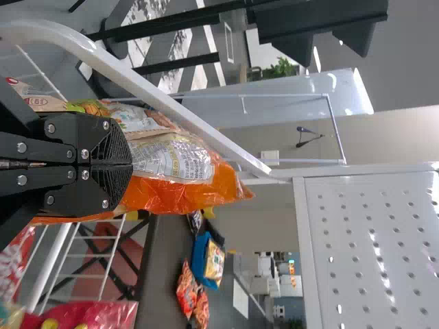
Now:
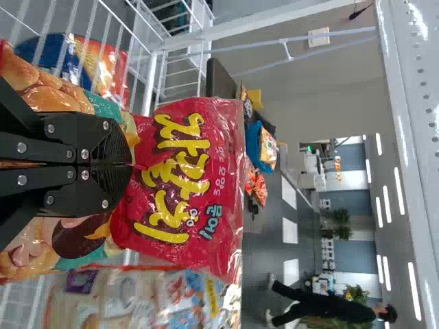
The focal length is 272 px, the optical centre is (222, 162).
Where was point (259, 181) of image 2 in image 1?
[201, 301]
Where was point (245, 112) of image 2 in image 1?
[194, 224]
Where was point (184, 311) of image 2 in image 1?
out of view
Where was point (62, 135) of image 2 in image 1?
on the gripper
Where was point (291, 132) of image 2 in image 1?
[241, 242]
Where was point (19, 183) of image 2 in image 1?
on the gripper
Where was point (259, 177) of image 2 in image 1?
[202, 295]
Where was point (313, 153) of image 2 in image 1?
[268, 254]
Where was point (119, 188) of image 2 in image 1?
on the gripper
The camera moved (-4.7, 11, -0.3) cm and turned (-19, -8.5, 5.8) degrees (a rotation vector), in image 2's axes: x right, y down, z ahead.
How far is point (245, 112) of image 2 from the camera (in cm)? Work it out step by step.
Same point in image 1: (194, 224)
Lens distortion: small
With the camera's turn undone = (194, 224) rotated by (19, 8.5, -5.8) degrees = (237, 133)
Shift in y = 133 - 112 = 21 px
Pixels from centre = 133 - 162 = -29 px
Depth = (focal length * move down - pixels from centre * move ahead) / shift = (272 * 11 - (-29) * (-0.3)) / 21 = (2992 - 8.7) / 21 = 2983.3 / 21 = 142.1 cm
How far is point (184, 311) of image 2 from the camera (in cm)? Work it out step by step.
Same point in image 1: out of view, so can't triangulate
Estimated depth ≈ 25.4 cm
